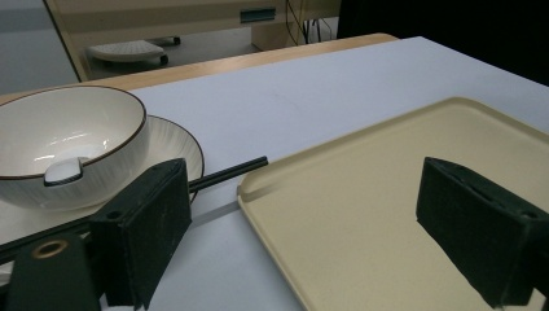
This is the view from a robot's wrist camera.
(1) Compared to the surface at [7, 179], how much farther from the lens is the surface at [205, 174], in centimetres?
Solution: Approximately 11.3 cm.
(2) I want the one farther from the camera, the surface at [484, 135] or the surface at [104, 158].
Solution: The surface at [484, 135] is deeper.
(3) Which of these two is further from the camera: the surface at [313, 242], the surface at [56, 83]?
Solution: The farther one is the surface at [56, 83].
